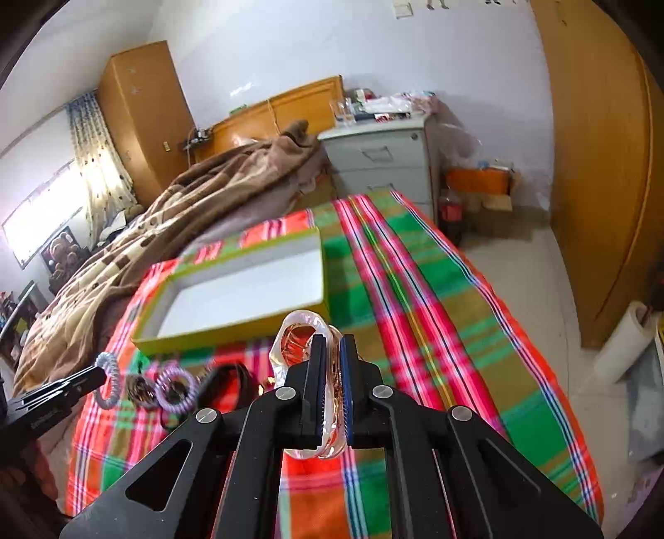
Give me the direct distance from the spot at <359, 96> to the spot at <491, 174>. [centimeters] Answer: 73.6
From this vantage point, how far off is the spot at <241, 229> in centimeters? Answer: 69.6
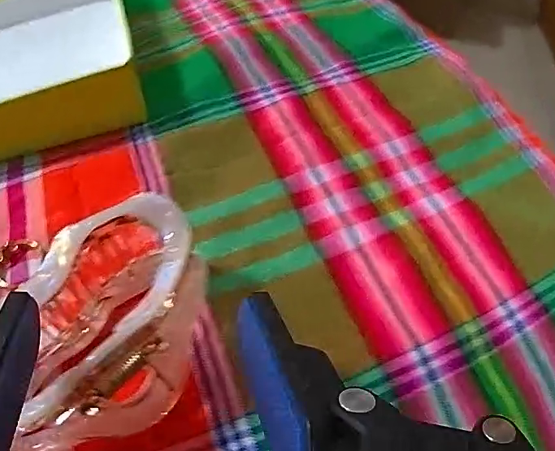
Give me the direct distance from the spot at <169, 192> to the spot at <18, 332>. [centimeters] Answer: 10.9
From this vantage point, how far off is the spot at <163, 201> in centimeters? Answer: 14.8
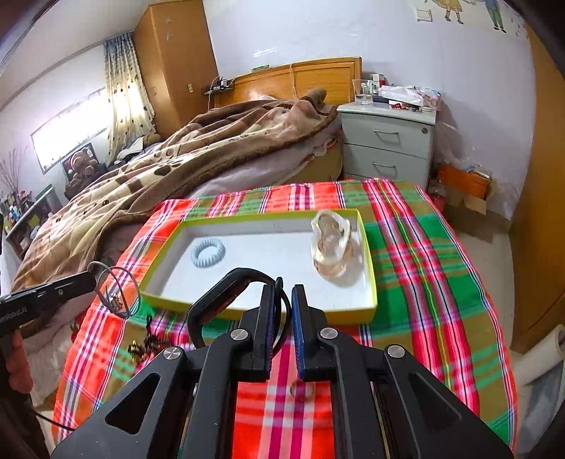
Give me the direct distance from the spot at <387, 98> to the spot at <141, 115>. [centimeters] Answer: 247.0
From this vantage point, how far off is the spot at <380, 89> in centimeters? Answer: 75.9
